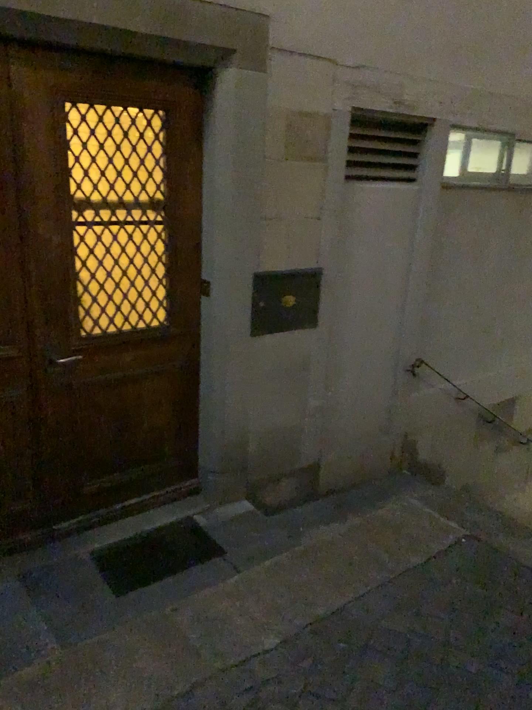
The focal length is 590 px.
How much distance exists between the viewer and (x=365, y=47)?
3.10 meters

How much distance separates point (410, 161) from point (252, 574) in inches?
106

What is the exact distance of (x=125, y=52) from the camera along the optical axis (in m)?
2.48

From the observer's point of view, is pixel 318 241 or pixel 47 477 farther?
pixel 318 241

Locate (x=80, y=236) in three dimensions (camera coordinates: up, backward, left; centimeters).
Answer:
(51, -268, 84)

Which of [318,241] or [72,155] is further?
[318,241]

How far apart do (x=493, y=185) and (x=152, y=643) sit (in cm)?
362

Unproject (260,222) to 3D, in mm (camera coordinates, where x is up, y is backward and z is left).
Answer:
(644, -3035, 23)

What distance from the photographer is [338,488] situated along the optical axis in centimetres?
397

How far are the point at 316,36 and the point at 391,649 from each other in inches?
106

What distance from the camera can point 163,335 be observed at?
307 centimetres

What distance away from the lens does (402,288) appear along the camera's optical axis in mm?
3910

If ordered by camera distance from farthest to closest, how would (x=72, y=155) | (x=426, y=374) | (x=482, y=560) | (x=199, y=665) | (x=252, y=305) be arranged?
(x=426, y=374), (x=252, y=305), (x=72, y=155), (x=482, y=560), (x=199, y=665)

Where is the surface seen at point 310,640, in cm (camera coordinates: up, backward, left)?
(-89, -178, -14)

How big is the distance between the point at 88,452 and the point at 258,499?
109cm

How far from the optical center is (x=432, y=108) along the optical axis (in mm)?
3568

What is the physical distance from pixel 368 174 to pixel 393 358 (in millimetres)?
1265

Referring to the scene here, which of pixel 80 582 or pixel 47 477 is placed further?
pixel 47 477

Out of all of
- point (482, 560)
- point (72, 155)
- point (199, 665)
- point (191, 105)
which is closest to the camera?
point (199, 665)

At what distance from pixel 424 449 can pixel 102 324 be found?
2.82m

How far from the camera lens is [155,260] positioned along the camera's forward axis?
2.93 m

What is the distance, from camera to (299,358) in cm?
347

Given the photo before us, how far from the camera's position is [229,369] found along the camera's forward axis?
3.17m
